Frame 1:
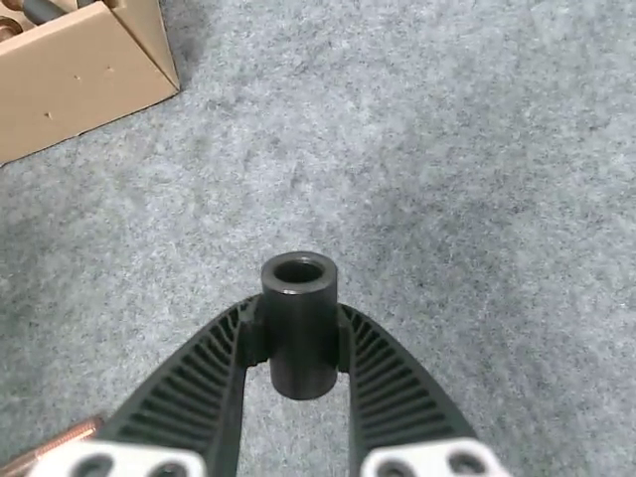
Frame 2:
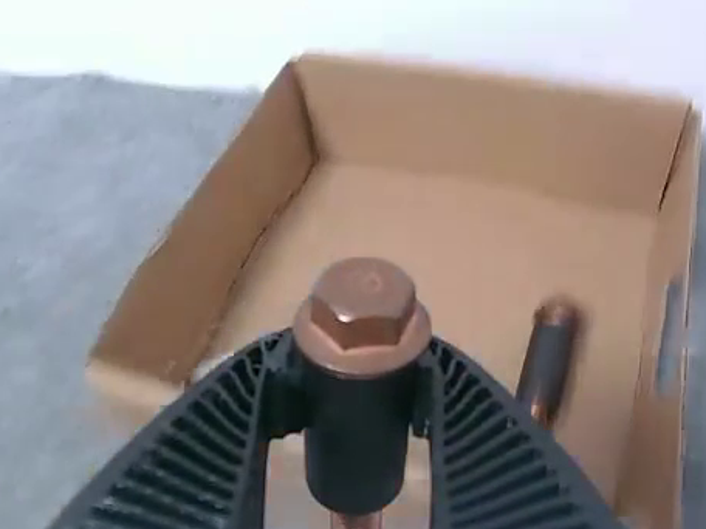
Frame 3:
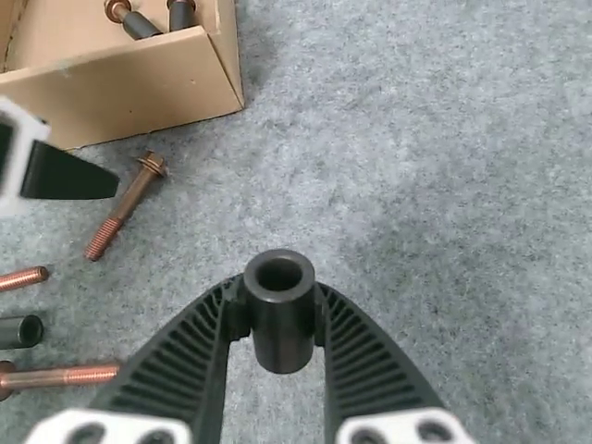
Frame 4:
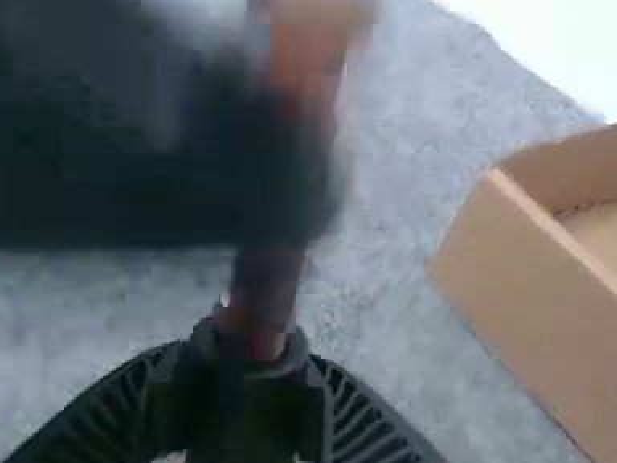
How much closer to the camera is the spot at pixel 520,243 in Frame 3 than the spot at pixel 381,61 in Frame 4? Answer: 26.0 cm
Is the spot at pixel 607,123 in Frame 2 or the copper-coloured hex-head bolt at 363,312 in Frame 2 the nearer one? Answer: the copper-coloured hex-head bolt at 363,312 in Frame 2
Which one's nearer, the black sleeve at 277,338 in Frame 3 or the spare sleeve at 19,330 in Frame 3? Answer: the black sleeve
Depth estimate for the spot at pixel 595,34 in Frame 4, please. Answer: about 49.1 cm
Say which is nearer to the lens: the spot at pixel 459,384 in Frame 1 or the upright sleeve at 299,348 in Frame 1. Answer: the upright sleeve at 299,348 in Frame 1
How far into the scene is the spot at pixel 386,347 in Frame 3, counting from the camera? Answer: about 9.7 cm
